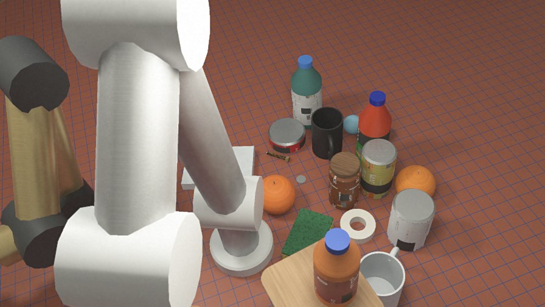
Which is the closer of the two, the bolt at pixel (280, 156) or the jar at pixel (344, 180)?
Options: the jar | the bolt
the jar
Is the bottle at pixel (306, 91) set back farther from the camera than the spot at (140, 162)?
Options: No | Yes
Yes
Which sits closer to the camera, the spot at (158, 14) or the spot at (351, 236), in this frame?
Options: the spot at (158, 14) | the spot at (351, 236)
the spot at (158, 14)
